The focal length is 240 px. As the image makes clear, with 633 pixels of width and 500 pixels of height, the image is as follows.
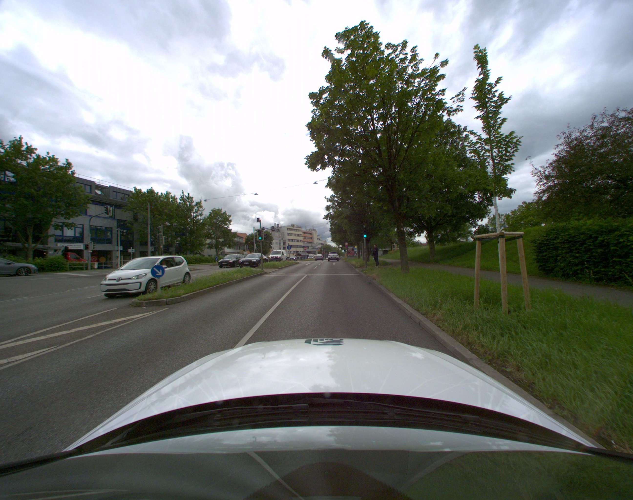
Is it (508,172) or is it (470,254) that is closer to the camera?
(508,172)

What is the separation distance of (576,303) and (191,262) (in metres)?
13.4

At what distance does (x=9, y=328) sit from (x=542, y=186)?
17.9 meters

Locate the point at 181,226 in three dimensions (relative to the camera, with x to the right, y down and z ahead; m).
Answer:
(-26.38, -4.19, 44.71)

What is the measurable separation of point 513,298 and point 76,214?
144ft

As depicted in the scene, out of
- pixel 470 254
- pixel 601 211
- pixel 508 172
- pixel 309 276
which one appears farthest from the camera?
pixel 470 254

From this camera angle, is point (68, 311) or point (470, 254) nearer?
point (68, 311)

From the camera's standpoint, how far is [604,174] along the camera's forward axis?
743 cm

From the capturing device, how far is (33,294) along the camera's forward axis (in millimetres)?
10636

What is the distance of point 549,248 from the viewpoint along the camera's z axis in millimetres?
8792

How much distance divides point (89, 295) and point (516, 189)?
25.5 metres

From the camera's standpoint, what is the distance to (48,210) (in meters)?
30.5

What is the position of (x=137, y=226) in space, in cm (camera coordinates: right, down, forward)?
(-3287, -398, 4250)

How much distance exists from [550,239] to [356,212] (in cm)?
1534

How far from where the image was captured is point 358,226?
2300 centimetres

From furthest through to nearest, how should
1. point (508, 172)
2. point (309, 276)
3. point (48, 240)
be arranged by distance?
1. point (48, 240)
2. point (309, 276)
3. point (508, 172)

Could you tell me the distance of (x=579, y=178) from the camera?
7.83 metres

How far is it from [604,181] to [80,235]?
5176 centimetres

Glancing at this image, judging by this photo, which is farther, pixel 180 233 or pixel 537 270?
pixel 180 233

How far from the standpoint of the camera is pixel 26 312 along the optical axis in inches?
269

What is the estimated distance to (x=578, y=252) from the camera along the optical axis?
25.4 feet

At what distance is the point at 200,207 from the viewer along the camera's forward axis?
49852 millimetres

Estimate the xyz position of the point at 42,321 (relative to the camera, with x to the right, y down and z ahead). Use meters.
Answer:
(-6.60, 1.70, 5.61)
